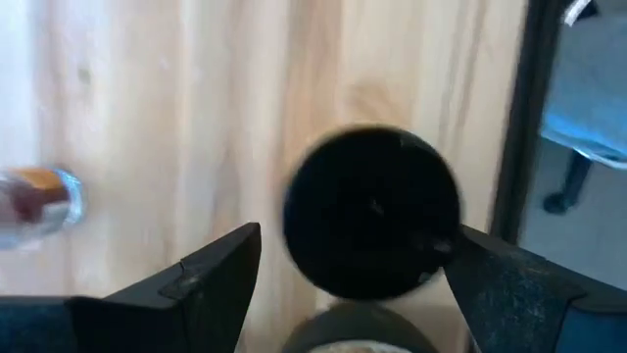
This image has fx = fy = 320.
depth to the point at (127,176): 0.191 meters
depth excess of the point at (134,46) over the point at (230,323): 0.098 meters
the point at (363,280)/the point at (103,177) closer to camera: the point at (363,280)
